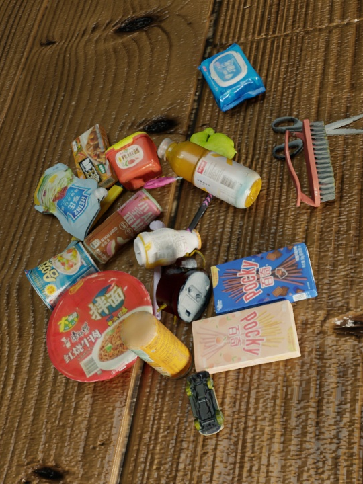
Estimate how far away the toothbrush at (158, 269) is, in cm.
105.9
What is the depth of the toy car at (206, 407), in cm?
89.9
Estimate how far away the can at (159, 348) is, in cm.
91.1
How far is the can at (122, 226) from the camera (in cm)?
111.1
